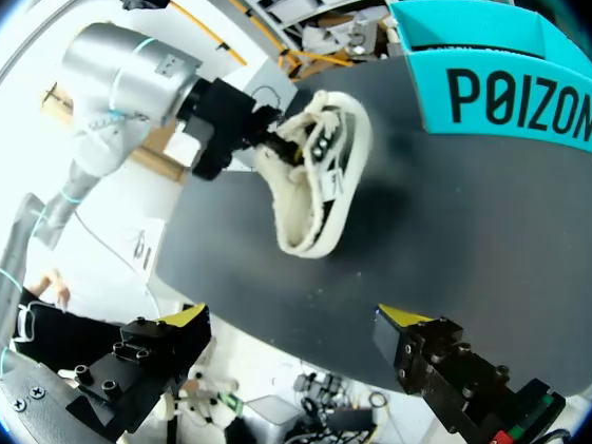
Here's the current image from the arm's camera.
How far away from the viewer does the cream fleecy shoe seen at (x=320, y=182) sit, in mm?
234 mm.
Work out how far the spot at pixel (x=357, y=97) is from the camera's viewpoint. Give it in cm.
42.7 cm.
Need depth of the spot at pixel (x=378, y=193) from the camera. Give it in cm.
32.3 cm.
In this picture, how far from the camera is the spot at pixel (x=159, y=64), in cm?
16.0 cm.
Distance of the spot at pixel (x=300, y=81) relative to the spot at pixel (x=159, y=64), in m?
0.523 m.
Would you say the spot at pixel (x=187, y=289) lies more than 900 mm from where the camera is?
No.
